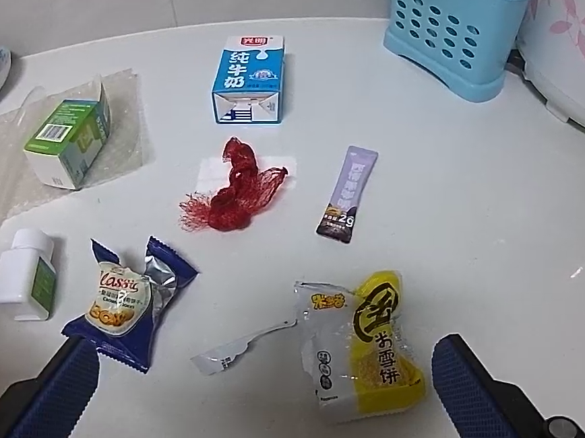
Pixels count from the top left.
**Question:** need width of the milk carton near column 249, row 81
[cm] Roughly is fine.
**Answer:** My estimate is 7 cm.

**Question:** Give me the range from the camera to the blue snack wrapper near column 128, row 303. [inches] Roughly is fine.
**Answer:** Around 10 in.

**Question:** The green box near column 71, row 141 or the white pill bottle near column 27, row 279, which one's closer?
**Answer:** I'd say the white pill bottle.

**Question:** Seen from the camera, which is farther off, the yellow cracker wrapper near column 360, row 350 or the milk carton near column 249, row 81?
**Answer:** The milk carton is more distant.

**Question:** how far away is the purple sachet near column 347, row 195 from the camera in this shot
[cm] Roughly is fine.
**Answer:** Somewhere near 34 cm.

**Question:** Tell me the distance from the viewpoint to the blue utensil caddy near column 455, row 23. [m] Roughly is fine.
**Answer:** About 0.37 m from the camera.

